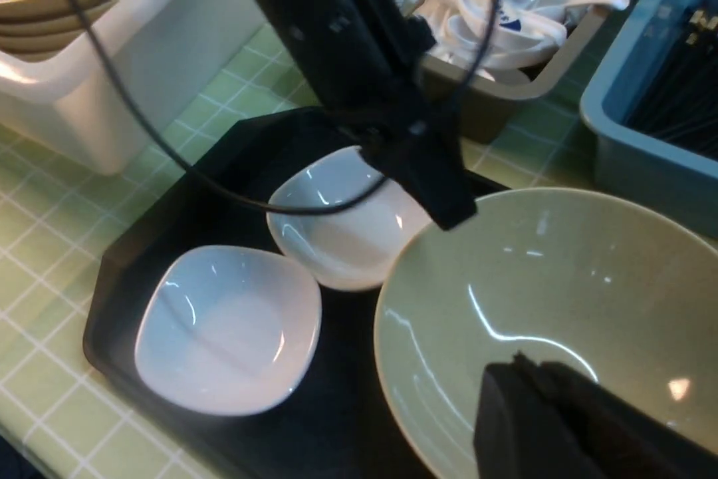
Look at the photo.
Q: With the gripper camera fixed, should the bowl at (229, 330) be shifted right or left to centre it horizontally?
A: Right
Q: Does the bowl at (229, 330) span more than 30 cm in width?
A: No
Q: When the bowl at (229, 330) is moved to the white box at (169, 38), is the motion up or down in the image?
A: Up
